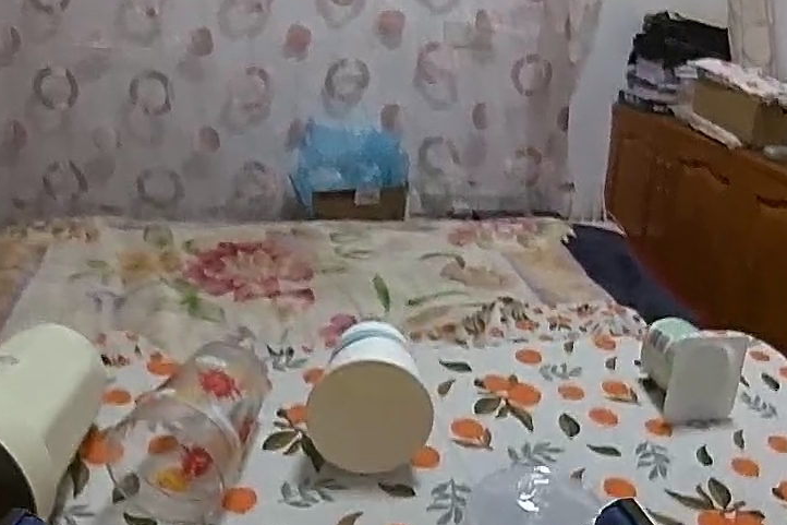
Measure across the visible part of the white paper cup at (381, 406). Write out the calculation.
Actual span ≈ 6.8 cm
Edges: (324, 373), (430, 434)
Apparent span = √((430 − 324)² + (434 − 373)²) = 122 px
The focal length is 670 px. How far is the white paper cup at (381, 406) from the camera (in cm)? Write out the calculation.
Distance = focal length × actual span ÷ apparent span = 670 × 6.8 ÷ 122 = 37.3 cm
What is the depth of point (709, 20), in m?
2.08
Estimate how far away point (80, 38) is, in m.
1.95
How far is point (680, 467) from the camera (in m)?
0.37
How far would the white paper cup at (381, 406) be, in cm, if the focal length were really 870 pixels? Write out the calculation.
Distance = focal length × actual span ÷ apparent span = 870 × 6.8 ÷ 122 = 48.5 cm
